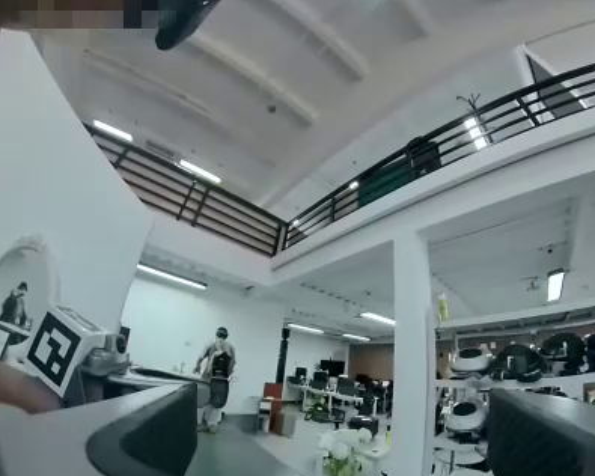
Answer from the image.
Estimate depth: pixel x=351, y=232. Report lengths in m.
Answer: 2.51 m.
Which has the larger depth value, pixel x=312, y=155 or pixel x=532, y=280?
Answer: Pixel x=312, y=155.
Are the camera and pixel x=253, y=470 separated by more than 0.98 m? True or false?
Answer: True.
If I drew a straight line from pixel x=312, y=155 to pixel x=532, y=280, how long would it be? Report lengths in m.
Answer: 4.46 m.
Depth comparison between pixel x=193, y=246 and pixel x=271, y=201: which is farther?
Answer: Pixel x=271, y=201.
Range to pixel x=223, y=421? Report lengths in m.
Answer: 3.36 m.
